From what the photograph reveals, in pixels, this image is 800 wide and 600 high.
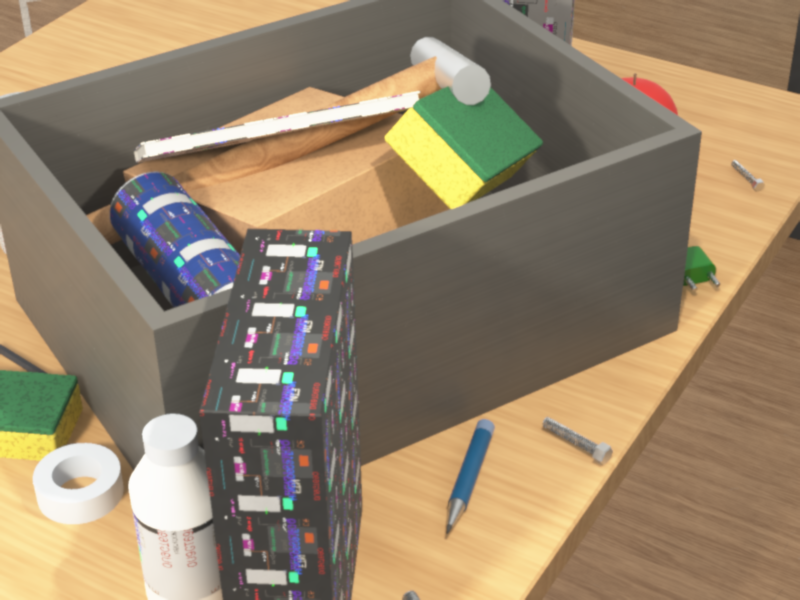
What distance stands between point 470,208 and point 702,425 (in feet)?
4.482

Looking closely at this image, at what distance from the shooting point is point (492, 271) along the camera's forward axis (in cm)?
97.4

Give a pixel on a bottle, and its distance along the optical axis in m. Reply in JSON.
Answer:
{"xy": [174, 513], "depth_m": 0.849}

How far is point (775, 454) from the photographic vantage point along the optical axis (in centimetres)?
217.4

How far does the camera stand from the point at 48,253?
39.74 inches

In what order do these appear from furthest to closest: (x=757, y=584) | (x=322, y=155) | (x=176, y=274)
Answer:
(x=757, y=584) > (x=322, y=155) > (x=176, y=274)

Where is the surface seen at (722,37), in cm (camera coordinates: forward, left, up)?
(319.9, -68.2, 55.5)

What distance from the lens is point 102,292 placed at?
919 millimetres

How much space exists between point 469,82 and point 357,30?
0.646 feet

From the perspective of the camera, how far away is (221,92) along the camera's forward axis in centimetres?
114.2

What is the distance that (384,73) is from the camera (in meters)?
1.217

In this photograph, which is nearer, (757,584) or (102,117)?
(102,117)

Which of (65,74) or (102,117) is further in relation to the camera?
(65,74)

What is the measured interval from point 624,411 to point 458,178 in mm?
206

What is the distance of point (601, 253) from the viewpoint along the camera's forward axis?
40.26 inches

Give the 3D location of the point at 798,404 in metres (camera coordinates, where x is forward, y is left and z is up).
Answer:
(2.260, -0.595, -0.156)

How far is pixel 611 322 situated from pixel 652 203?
3.73 inches

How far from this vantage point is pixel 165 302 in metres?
1.146
